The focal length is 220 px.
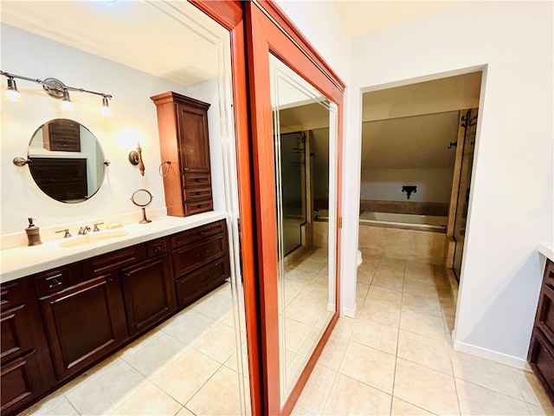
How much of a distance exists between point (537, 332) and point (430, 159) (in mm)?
2889

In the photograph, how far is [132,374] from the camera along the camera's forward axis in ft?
4.66

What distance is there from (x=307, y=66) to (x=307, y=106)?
0.34 meters

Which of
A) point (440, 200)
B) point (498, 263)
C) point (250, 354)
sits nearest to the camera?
point (250, 354)

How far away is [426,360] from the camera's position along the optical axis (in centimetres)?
159

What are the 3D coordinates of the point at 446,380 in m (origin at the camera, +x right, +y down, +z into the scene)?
(1.13, 1.15, 1.44)

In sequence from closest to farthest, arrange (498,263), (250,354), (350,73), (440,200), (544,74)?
(250,354) → (544,74) → (498,263) → (350,73) → (440,200)

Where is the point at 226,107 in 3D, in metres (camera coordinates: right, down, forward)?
(-0.19, -0.38, 0.81)

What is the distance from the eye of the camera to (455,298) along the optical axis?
2279 millimetres

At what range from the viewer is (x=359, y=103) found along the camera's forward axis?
1.80 m

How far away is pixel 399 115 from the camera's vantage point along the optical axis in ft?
8.14

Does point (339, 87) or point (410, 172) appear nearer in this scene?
point (339, 87)

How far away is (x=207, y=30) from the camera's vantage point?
738 millimetres

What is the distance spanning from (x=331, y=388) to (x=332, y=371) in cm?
13

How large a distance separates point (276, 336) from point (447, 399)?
1.18 meters

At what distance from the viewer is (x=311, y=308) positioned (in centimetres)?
193

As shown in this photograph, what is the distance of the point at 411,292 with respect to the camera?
2436 millimetres

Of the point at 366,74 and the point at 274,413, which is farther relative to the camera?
the point at 366,74

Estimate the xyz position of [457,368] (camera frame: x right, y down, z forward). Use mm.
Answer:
(1278, 1137, 1531)

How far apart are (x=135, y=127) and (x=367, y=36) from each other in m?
1.80

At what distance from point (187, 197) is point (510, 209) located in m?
2.07

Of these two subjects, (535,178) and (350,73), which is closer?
(535,178)

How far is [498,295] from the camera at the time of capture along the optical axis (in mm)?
1521
